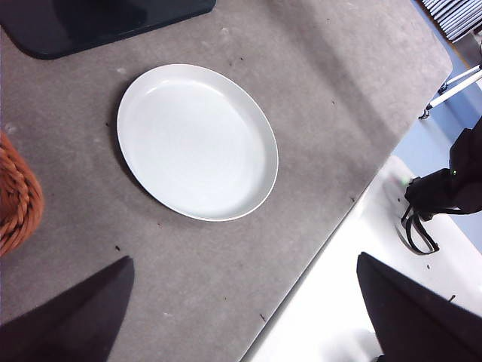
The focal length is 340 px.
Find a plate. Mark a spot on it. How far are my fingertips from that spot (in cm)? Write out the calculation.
Where the fingertips would meet: pixel (249, 263), depth ≈ 12.3 cm
Plate: pixel (198, 142), depth ≈ 38.3 cm
Ahead = object depth - fingertip depth = 38.3 - 12.3 = 26.0 cm
Right of the fingertips ≈ -5.5 cm
Down from the fingertips ≈ -7.3 cm
Total distance = √(ahead² + right² + down²) = √(26.0² + (-5.5)² + (-7.3)²) = 27.6 cm
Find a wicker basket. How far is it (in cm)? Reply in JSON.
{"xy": [20, 191], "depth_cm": 22.7}
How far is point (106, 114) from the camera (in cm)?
34.4
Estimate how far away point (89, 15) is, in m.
0.369
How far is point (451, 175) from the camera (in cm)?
48.5
